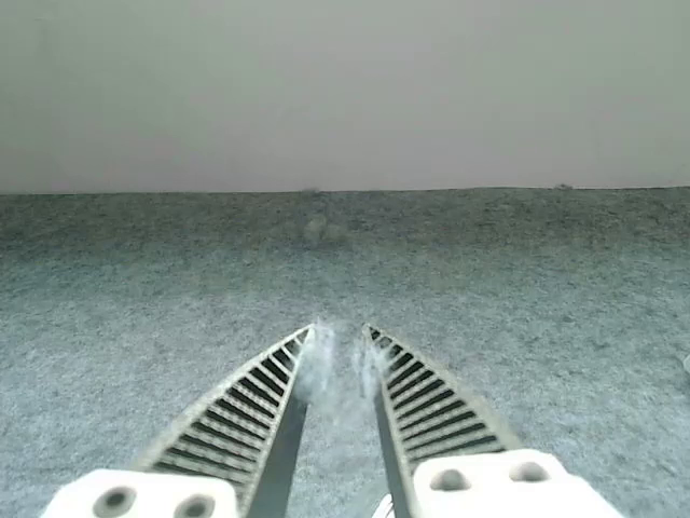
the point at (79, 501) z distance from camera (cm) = 7.3
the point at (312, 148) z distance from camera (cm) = 46.1
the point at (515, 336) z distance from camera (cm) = 31.5
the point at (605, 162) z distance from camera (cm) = 46.5
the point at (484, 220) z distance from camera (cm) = 43.4
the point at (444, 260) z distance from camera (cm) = 38.7
